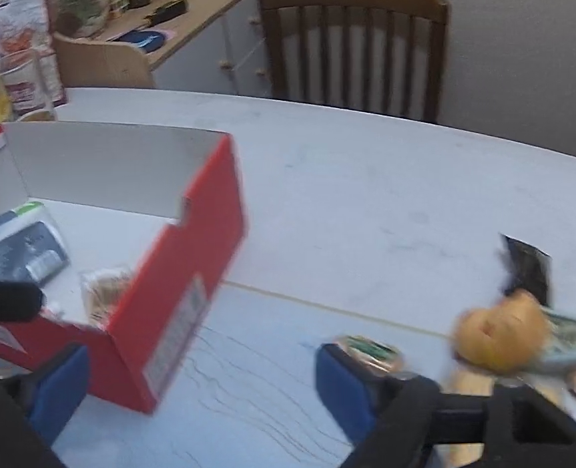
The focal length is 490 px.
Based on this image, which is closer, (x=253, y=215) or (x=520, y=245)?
(x=520, y=245)

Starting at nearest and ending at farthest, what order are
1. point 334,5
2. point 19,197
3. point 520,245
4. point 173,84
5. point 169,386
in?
point 169,386 → point 520,245 → point 19,197 → point 173,84 → point 334,5

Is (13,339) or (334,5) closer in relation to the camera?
(13,339)

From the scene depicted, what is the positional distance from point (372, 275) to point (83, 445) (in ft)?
0.892

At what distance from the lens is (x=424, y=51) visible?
3.609ft

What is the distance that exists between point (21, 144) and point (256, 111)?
11.94 inches

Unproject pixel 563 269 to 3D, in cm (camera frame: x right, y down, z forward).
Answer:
(26.1, 3.2, 41.5)

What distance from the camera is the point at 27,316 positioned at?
0.192m

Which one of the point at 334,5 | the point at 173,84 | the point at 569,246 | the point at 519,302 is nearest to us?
the point at 519,302

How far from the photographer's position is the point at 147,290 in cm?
30.5

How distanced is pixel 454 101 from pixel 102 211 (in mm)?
1010

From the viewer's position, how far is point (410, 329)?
38.2cm

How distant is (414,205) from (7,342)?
1.284 feet

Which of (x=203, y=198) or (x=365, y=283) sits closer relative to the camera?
(x=203, y=198)

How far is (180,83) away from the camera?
83.4 cm

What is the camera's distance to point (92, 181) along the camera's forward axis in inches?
19.25

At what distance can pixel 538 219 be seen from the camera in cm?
46.5

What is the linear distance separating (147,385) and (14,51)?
59.4 centimetres

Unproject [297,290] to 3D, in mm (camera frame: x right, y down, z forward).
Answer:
(8, 47, 420)

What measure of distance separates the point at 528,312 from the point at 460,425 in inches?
9.88

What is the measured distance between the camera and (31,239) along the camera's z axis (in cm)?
42.5

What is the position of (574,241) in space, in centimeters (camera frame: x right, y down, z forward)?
(29.1, 0.7, 44.0)

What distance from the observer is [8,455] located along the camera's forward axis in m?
0.058
